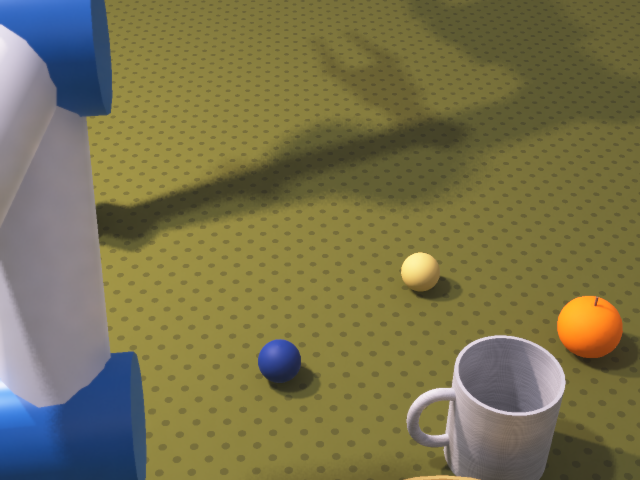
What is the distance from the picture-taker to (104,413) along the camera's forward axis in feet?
1.753

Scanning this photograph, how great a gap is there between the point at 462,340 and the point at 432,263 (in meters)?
0.086

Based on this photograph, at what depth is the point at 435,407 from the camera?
0.838m

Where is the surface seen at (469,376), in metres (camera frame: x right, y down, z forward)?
(0.127, 0.116, 0.787)

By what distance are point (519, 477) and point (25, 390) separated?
0.410m

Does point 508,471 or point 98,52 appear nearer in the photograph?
point 98,52

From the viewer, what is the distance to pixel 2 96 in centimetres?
45.8

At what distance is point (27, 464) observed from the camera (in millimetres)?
529

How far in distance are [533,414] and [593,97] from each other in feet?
2.293

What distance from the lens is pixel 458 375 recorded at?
73.6 cm

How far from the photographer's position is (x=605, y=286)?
3.183ft

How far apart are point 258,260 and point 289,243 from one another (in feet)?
0.145

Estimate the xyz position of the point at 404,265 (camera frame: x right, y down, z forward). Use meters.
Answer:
(0.086, 0.026, 0.948)

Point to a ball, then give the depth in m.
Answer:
(279,361), 0.834 m

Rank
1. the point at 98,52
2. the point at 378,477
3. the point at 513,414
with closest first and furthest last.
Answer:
the point at 98,52, the point at 513,414, the point at 378,477

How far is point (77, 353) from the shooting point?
0.536 m

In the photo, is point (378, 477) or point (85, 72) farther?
point (378, 477)

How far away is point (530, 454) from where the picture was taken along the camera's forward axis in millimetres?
737
